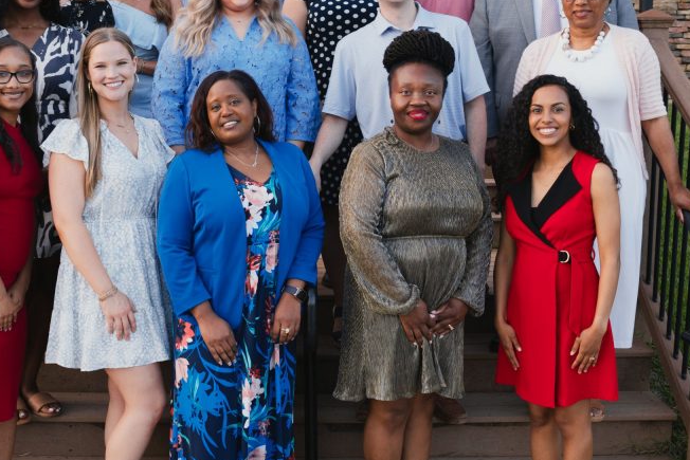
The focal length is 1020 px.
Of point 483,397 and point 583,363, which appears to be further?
point 483,397

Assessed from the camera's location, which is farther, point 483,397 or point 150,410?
point 483,397

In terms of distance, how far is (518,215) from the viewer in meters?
3.86

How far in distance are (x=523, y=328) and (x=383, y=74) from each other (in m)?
1.14

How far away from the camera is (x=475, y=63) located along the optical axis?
4185mm

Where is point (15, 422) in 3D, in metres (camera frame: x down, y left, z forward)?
(0.75, 1.28, 3.91)

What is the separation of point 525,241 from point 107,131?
1606mm

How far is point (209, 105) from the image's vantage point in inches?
141

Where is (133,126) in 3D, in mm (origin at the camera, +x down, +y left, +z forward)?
(-393, 799, 3818)

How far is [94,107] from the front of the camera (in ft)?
12.2

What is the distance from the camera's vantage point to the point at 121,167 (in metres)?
3.67

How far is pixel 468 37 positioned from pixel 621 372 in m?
1.78

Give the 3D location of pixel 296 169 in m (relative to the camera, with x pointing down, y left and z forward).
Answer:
(-0.22, 0.18, 3.71)

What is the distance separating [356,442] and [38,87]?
201 cm

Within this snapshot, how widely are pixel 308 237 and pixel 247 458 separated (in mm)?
834

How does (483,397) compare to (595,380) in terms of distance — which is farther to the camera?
(483,397)

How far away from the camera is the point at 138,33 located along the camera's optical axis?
444 centimetres

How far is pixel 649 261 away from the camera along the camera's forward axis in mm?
5036

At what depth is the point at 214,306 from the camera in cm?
362

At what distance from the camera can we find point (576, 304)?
380 centimetres

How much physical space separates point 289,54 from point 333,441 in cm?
169
